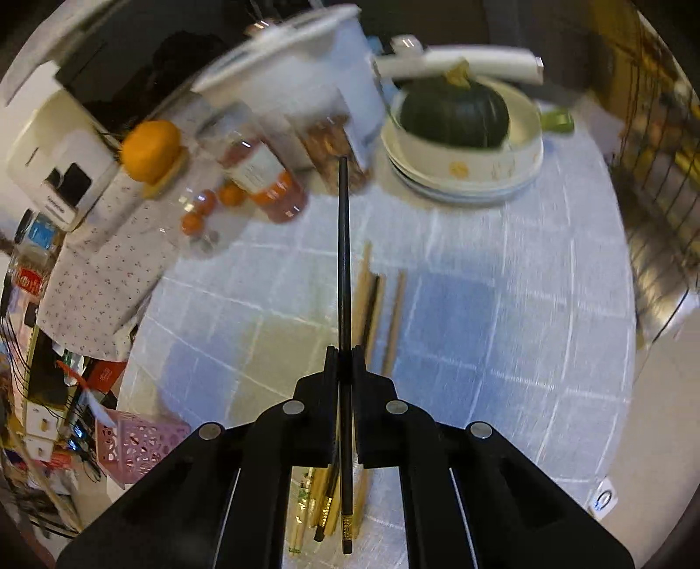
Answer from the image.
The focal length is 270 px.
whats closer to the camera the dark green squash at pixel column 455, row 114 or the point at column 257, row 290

The dark green squash at pixel column 455, row 114.

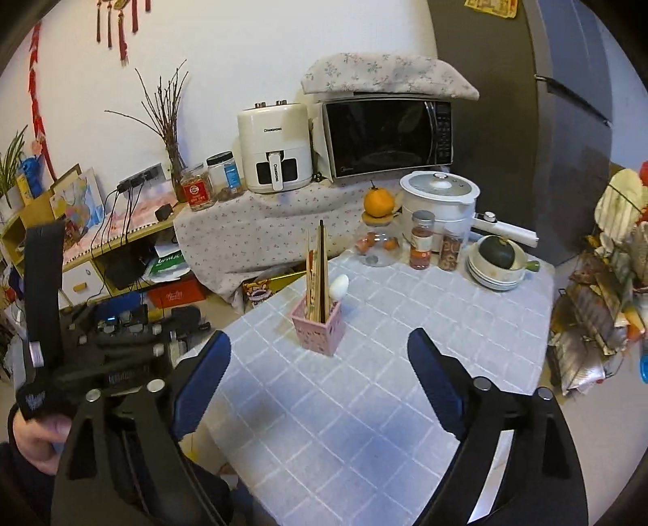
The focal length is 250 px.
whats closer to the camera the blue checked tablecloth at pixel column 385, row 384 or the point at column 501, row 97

The blue checked tablecloth at pixel column 385, row 384.

